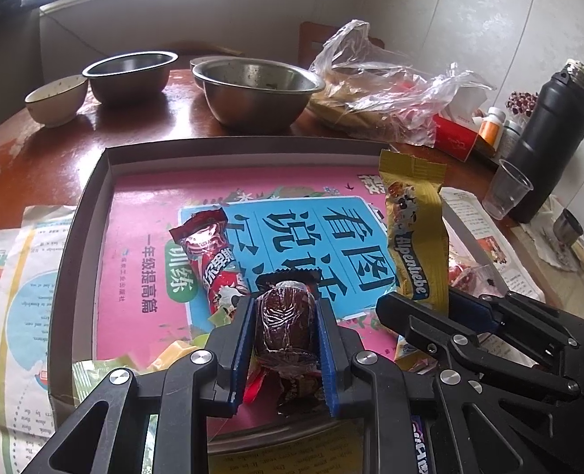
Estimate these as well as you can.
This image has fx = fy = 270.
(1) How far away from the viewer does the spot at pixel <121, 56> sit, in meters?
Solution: 0.35 meters
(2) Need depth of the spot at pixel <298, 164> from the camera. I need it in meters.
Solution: 0.27 meters
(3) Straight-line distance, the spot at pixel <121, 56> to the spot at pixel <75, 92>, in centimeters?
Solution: 16 centimeters
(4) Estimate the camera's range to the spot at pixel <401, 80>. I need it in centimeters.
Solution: 31 centimeters
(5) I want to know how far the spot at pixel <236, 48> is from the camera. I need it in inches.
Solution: 40 inches
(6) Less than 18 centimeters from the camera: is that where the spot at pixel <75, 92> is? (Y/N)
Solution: N
